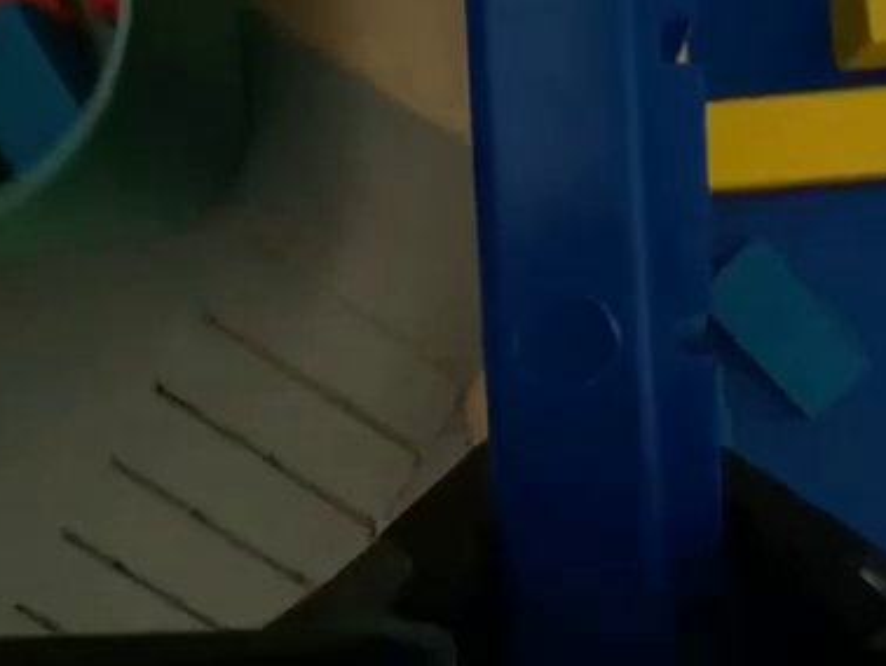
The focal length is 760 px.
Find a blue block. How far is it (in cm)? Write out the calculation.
Pixel: (784, 327)
Edge pixels: (752, 361), (817, 300)
Apparent size = √((817 - 752)² + (361 - 300)²) = 89 px
True size ≈ 2.9 cm
Depth = focal length × true size / apparent size = 760 × 2.9 / 89 = 24.8 cm
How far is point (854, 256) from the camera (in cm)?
26.8
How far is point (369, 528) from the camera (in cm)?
29.0
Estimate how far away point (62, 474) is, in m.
0.285
